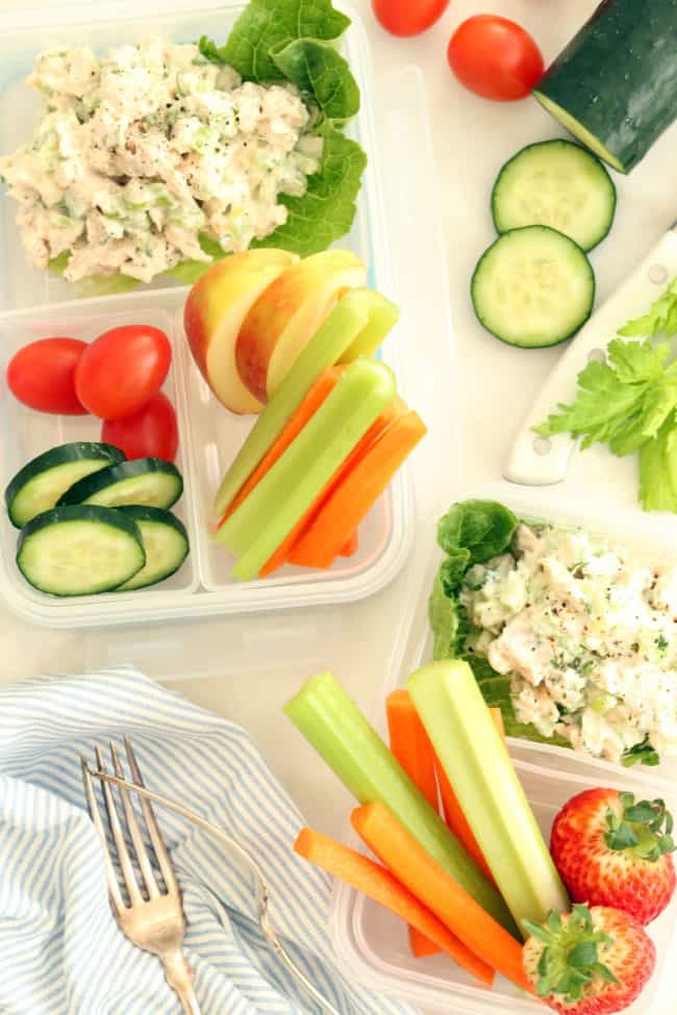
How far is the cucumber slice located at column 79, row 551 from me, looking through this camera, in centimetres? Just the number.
61

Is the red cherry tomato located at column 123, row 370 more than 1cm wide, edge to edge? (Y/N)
Y.

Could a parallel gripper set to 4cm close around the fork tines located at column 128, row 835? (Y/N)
Y.

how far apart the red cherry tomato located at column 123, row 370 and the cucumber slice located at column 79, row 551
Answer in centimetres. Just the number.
6

